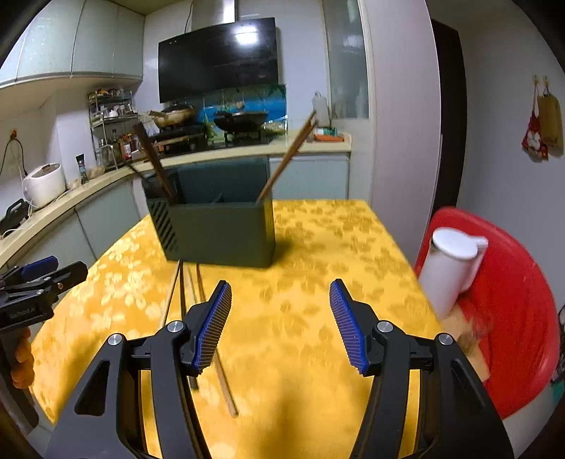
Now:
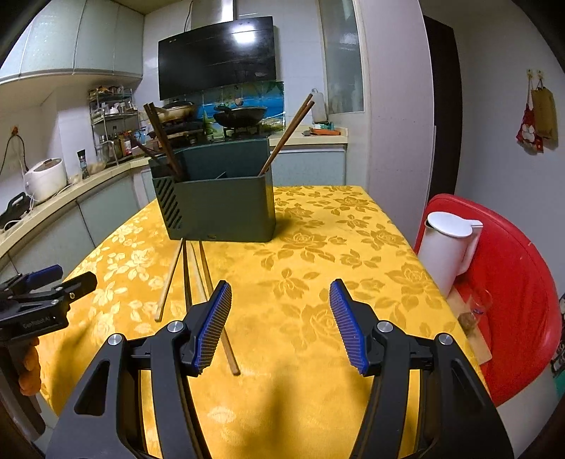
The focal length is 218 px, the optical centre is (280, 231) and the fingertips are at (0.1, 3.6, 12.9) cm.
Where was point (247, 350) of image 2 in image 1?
[245, 388]
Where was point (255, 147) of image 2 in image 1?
[253, 170]
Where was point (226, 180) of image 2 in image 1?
[222, 206]
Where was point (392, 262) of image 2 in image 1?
[395, 294]
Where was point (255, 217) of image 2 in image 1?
[253, 242]
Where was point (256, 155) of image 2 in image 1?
[254, 178]
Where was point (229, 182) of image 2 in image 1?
[225, 208]
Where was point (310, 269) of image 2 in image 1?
[311, 302]
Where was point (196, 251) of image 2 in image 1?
[193, 277]
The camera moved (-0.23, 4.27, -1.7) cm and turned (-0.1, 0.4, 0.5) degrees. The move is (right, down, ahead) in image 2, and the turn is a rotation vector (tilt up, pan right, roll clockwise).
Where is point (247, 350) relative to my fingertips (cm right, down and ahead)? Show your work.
Same point in image 1: (245, 388)
Lens distortion: too large to triangulate
Depth by eye ≈ 18.9 cm
Right of the camera ≈ -3.2 cm
Down from the camera ≈ 11.6 cm
Offset = (right, down, depth) - fingertips = (-3.2, 11.6, 18.9) - (0.1, 3.6, 12.9) = (-3.3, 8.0, 6.0) cm
Between the fingers? no
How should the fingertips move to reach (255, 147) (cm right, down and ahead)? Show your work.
Same point in image 1: (253, 170)
Lens distortion: too large to triangulate
Depth by eye ≈ 32.8 cm
Right of the camera ≈ -3.9 cm
Down from the camera ≈ -13.4 cm
Offset = (right, down, depth) - fingertips = (-3.9, -13.4, 32.8) - (0.1, 3.6, 12.9) = (-4.0, -17.0, 19.9) cm
Between the fingers? no
